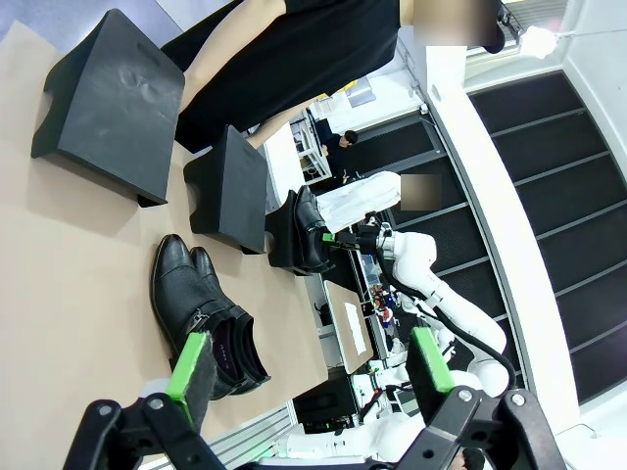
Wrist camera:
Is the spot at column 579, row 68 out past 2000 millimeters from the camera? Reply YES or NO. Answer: YES
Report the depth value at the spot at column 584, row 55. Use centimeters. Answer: It's about 283.7 centimeters away.
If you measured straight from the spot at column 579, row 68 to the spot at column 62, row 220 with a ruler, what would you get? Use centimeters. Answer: Around 492.9 centimeters.
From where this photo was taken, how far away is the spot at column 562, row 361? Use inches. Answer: It's 119.0 inches away.
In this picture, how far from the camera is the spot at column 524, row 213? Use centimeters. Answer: That's 351.2 centimeters.
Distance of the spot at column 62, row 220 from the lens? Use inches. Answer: Looks like 14.5 inches.
